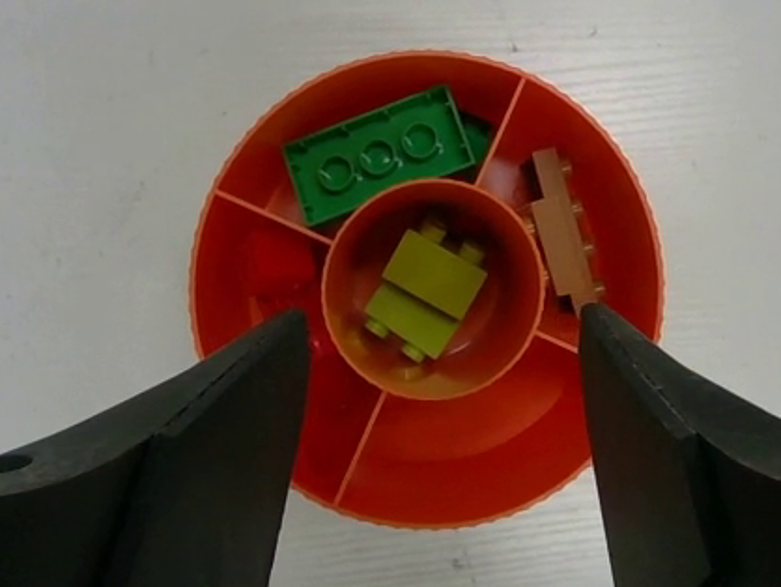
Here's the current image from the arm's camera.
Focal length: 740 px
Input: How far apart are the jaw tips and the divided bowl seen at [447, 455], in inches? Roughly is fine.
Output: approximately 6 in
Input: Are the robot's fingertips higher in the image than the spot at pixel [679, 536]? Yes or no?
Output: yes
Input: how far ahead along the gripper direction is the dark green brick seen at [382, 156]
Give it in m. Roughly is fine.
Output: approximately 0.11 m
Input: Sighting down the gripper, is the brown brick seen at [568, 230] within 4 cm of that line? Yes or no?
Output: no
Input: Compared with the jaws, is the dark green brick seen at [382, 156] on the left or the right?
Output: left
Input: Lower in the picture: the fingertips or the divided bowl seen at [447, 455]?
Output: the divided bowl seen at [447, 455]
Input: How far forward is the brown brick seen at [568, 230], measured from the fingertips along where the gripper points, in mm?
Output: approximately 76 mm
